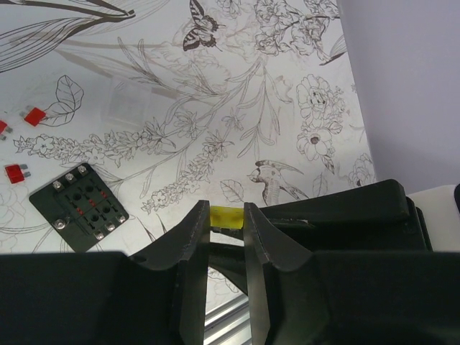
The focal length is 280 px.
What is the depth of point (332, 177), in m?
0.558
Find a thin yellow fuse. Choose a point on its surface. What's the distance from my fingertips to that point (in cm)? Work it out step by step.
Where the fingertips would meet: at (218, 207), depth ≈ 15.0 cm
Thin yellow fuse: at (224, 217), depth ≈ 15.5 cm
Ahead = object depth - fingertip depth = 15.5 - 15.0 = 0.5 cm
Right of the fingertips ≈ 0.3 cm
Down from the fingertips ≈ 0.6 cm
Total distance = √(ahead² + right² + down²) = √(0.5² + 0.3² + 0.6²) = 0.8 cm
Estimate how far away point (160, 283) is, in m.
0.047
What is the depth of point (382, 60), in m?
0.590
